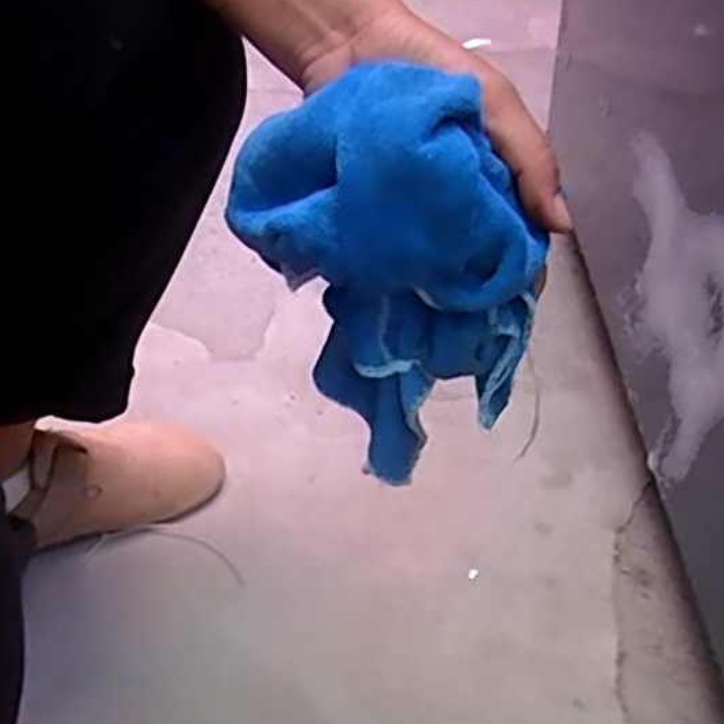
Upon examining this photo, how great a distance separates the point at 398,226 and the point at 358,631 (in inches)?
14.21

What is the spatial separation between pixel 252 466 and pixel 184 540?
90mm

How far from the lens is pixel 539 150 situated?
0.325m

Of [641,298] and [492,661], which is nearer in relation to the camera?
[492,661]

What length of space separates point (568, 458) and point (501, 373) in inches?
14.88

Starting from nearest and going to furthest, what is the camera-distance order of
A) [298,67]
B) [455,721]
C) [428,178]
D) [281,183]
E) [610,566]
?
[428,178] → [281,183] → [298,67] → [455,721] → [610,566]

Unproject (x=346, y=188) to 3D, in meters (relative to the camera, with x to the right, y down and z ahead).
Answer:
(-0.006, -0.061, 0.289)

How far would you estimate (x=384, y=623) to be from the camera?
1.882 ft

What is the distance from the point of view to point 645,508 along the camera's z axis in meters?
0.649

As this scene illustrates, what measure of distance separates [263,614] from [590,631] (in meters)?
0.224

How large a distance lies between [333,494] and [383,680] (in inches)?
6.64

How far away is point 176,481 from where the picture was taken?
2.124ft

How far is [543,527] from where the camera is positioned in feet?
2.107

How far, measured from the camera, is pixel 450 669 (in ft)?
1.794

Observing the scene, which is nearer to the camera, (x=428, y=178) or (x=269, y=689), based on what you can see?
(x=428, y=178)

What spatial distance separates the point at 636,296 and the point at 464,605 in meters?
0.270

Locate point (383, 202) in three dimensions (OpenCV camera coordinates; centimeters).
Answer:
(0.7, -5.6, 28.8)

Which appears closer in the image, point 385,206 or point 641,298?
point 385,206

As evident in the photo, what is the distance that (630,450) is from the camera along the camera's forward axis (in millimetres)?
699

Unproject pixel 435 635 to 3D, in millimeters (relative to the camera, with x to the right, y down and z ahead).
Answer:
(50, 186, 566)

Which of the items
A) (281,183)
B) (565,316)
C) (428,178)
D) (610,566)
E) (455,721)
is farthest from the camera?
(565,316)

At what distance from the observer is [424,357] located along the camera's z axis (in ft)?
1.120

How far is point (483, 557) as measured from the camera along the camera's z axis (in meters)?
0.619
